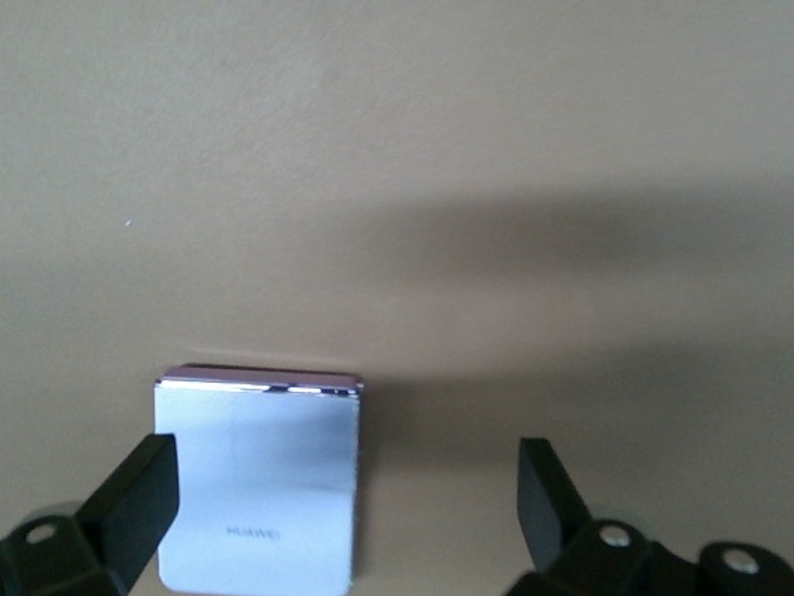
> Looking at the image, how far left or right of the fingertips is the phone? Roughly is fine.
Left 3 cm.
> tcp to the phone along the approach axis, how far
Roughly is fine.
About 4 cm.
